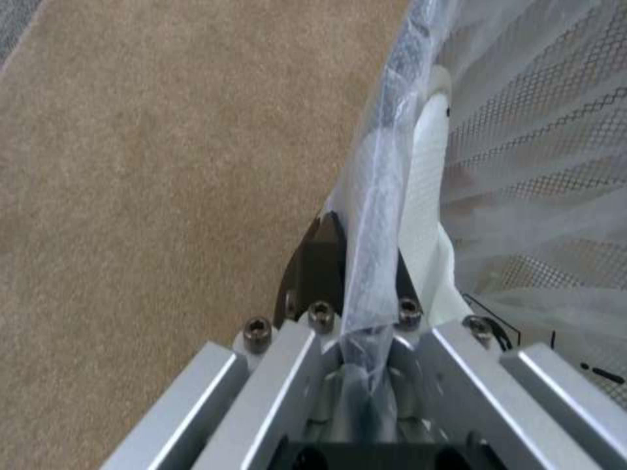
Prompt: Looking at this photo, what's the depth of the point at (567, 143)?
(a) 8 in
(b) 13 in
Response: a

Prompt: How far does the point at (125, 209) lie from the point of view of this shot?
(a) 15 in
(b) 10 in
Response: a

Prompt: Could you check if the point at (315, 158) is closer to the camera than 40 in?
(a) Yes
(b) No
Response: a

